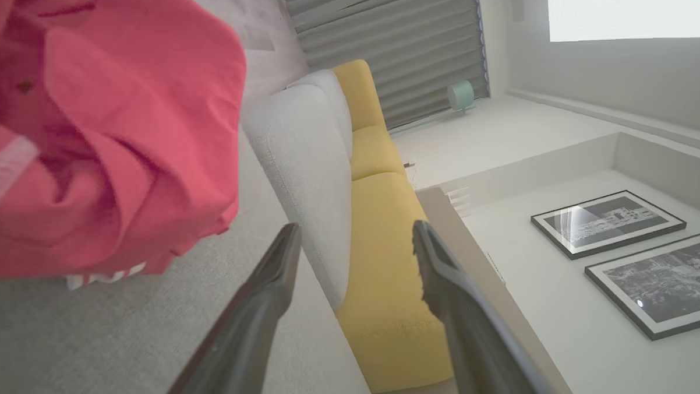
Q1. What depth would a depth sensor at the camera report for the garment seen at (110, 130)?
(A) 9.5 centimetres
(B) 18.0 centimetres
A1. (A)

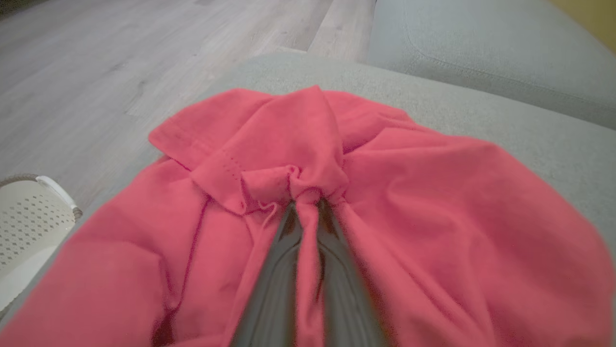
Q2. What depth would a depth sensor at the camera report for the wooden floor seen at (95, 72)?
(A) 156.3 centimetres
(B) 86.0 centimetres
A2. (B)

